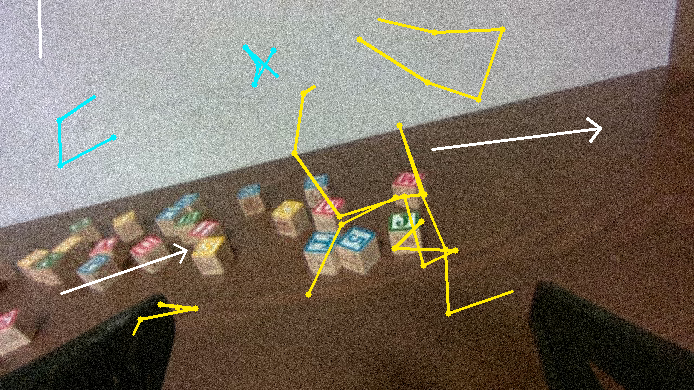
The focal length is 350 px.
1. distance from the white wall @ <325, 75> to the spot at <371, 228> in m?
0.289
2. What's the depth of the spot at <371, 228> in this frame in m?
0.401
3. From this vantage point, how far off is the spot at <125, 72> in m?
0.545
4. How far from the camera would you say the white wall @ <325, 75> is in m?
0.566
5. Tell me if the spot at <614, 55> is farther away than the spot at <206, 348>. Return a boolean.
true
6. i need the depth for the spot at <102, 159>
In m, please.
0.615
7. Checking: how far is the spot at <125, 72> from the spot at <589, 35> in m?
0.738
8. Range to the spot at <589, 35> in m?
0.558
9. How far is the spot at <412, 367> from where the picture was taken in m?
0.253
